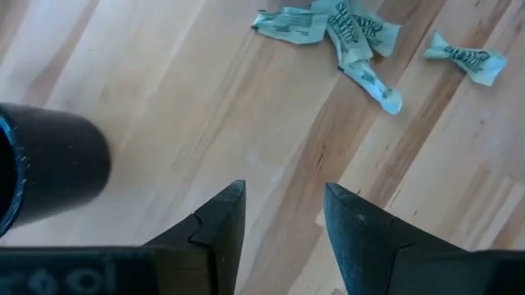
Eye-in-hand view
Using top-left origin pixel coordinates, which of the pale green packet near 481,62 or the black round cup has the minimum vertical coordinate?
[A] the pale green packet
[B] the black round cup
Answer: [A] the pale green packet
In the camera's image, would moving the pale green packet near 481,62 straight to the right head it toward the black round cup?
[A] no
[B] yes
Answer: [A] no
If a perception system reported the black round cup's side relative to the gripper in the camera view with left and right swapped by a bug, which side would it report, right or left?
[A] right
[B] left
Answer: [A] right
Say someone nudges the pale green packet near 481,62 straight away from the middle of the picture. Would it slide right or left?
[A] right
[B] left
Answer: [A] right
